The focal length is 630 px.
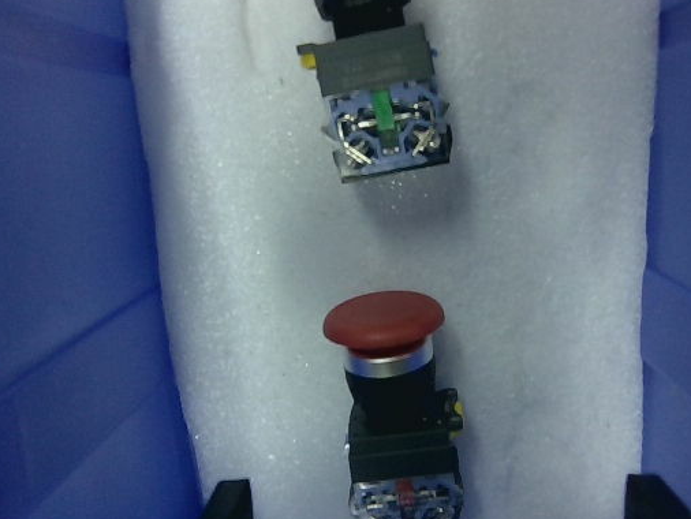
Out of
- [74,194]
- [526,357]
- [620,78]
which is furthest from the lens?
[526,357]

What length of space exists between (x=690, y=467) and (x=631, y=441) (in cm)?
3.4

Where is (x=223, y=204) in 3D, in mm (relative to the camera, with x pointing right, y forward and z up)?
(-42, 222, 19)

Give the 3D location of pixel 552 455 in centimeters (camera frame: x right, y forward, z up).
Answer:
(7.7, 23.0, -7.3)

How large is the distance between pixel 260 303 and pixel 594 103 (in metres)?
0.13

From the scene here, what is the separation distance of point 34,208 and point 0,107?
0.98 inches

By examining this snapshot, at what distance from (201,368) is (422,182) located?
10.5 cm

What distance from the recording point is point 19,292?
15.5 cm

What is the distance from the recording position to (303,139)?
8.45 inches

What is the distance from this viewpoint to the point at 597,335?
21.9 cm

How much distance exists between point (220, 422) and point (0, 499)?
4.01 inches

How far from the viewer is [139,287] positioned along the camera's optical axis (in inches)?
8.41

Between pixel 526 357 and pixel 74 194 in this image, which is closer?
pixel 74 194

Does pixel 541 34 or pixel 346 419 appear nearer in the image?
pixel 541 34

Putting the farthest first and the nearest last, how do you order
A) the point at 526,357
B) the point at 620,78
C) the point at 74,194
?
the point at 526,357
the point at 620,78
the point at 74,194

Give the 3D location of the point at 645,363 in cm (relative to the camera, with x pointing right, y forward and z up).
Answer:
(10.6, 21.7, -3.7)

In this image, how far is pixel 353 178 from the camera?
0.19 metres

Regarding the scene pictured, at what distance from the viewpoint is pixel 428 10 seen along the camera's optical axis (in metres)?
0.20

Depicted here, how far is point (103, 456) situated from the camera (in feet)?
0.61

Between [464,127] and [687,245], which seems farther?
[464,127]

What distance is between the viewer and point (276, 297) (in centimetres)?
22.9

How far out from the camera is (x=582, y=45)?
200 millimetres
